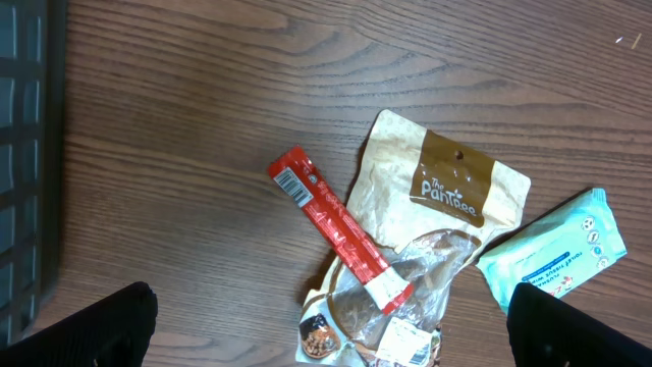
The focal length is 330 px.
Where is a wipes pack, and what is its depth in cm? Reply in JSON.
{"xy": [568, 245], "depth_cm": 29.5}
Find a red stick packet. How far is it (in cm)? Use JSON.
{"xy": [292, 171], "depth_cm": 26.4}
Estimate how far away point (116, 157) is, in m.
0.252
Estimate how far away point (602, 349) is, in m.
0.063
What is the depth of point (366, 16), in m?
0.250
